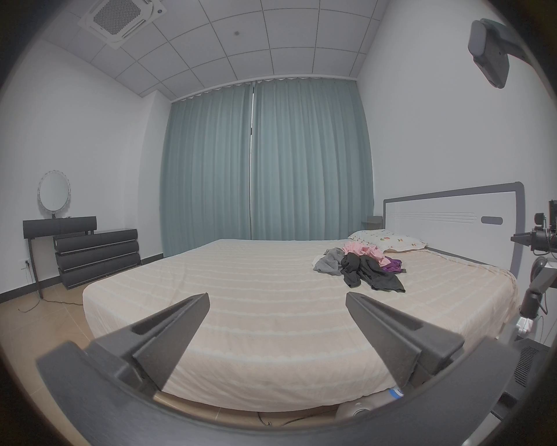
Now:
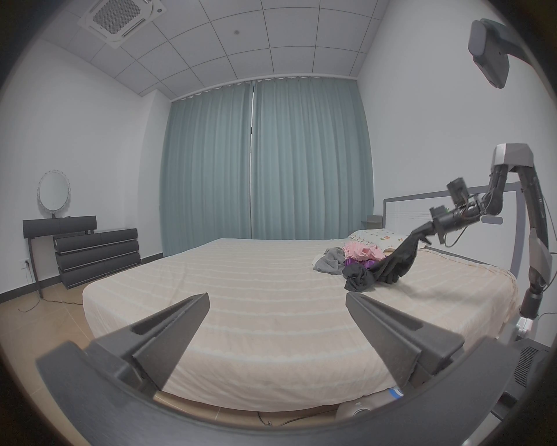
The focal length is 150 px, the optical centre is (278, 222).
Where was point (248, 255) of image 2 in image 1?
[248, 256]
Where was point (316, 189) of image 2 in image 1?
[316, 190]
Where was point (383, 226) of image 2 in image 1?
[383, 226]
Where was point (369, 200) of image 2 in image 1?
[369, 200]
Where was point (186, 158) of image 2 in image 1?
[187, 159]
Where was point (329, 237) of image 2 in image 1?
[329, 238]
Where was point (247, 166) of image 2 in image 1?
[247, 167]
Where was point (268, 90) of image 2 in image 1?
[268, 91]
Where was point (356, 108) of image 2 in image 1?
[356, 108]
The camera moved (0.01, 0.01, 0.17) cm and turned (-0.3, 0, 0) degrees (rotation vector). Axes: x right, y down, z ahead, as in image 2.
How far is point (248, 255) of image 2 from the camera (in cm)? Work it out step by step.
In image 1: (248, 256)
Lens distortion: small
With the camera's turn undone = (248, 256) rotated by (0.3, 0, 0) degrees = (248, 255)
Disparity in x = 248 - 248 = 0 px, too small to triangulate
Estimated depth ≈ 101.6 cm
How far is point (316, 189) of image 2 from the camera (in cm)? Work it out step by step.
In image 1: (316, 190)
Lens distortion: small
With the camera's turn undone = (316, 190) rotated by (0.3, 0, 0) degrees = (316, 189)
Disparity in x = 316 - 316 = 0 px, too small to triangulate
Estimated depth ≈ 191.1 cm
